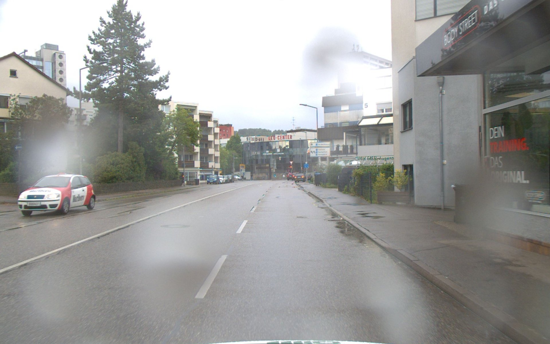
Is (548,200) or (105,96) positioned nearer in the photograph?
(548,200)

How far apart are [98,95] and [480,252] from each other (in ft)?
126

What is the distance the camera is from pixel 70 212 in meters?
18.0

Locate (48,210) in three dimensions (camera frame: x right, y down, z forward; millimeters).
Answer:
(-8727, 1491, 17453)

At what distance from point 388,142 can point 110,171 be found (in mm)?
29760

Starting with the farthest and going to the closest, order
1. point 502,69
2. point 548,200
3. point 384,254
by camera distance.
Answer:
1. point 502,69
2. point 384,254
3. point 548,200

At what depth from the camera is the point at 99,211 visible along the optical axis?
1823cm

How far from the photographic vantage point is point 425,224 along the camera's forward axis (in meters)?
12.3

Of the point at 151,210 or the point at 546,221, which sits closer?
the point at 546,221

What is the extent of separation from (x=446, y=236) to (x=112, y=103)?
37.5 metres

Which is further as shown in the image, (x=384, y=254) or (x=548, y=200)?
(x=384, y=254)

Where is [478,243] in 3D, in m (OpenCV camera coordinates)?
(3.63, 1.29, 8.45)

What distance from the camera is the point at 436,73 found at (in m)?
9.39

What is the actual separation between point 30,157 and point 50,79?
1696 centimetres

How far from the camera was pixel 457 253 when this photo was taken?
25.3 feet

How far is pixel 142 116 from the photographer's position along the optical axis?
44.0m

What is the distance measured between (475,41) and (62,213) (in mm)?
16269

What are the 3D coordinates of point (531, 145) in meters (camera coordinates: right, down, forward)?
(4.13, -0.37, 7.59)

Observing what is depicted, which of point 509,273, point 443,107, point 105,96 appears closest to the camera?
point 509,273

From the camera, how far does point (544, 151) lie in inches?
343

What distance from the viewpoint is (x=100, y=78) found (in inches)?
1726

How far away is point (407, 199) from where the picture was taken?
2067cm

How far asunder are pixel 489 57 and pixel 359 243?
14.1 feet
